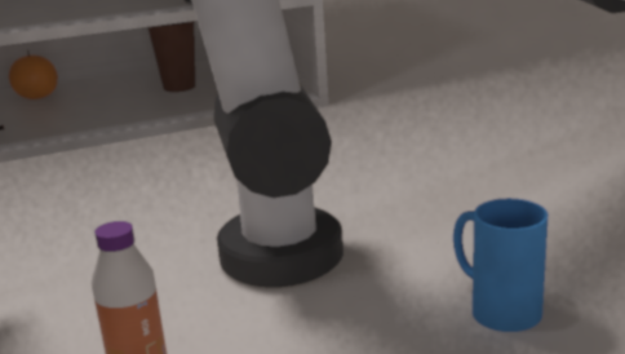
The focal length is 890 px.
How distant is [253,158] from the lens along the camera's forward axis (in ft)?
2.803

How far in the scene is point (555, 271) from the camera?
896 millimetres

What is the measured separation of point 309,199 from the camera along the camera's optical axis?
3.012ft

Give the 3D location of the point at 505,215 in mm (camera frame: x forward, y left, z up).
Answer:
(825, -181, -36)

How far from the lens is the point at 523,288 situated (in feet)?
2.572

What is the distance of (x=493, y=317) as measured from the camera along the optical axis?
0.801 m

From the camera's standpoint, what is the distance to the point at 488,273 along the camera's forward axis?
788mm

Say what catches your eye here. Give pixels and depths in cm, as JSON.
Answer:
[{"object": "mug", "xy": [505, 262], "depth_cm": 77.4}, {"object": "bottle", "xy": [128, 312], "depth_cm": 72.7}]

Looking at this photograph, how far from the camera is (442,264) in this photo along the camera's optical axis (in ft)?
3.042

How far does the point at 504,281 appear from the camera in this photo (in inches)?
30.78

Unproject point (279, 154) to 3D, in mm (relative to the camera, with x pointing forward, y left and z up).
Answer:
(858, 31, 21)
